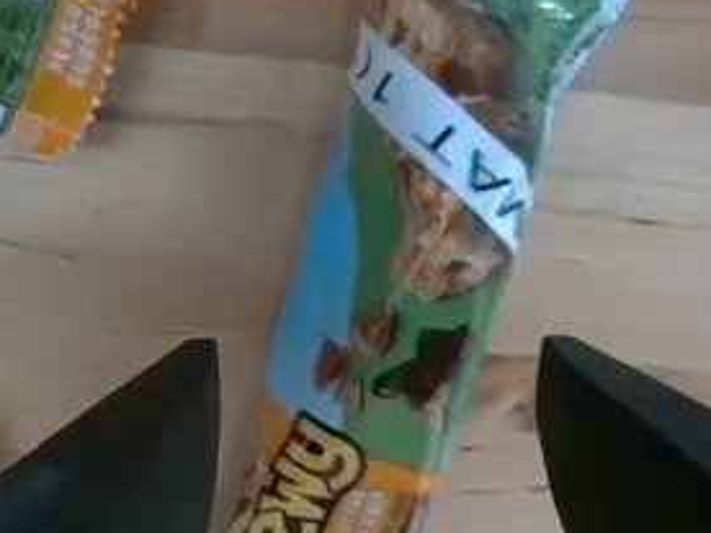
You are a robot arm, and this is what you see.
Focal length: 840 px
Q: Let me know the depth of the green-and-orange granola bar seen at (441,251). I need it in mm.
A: I'd say 117 mm.
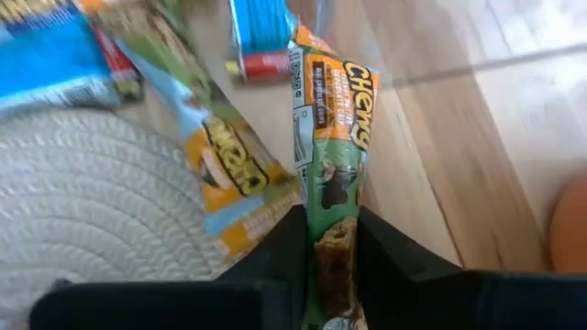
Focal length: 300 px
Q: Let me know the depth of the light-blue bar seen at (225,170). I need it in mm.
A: I'd say 120 mm.
